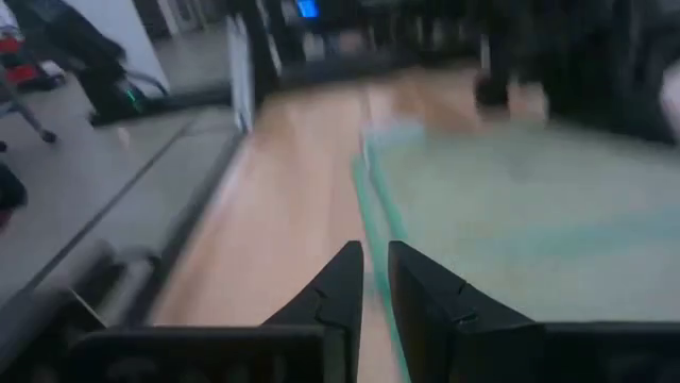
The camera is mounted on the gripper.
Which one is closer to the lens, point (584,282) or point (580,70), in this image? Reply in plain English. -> Point (584,282) is in front.
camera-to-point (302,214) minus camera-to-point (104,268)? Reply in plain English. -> My estimate is 6.2 cm.
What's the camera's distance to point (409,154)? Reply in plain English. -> Point (409,154) sits about 28.7 cm away.
